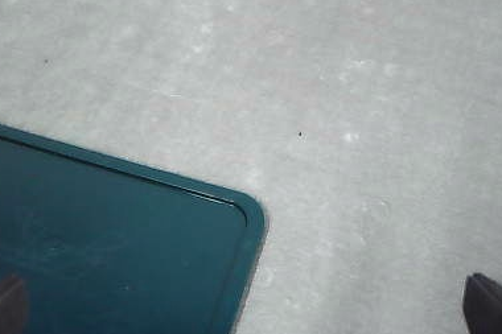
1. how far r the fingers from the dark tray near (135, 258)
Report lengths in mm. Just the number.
298
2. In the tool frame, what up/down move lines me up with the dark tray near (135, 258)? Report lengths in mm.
down: 144
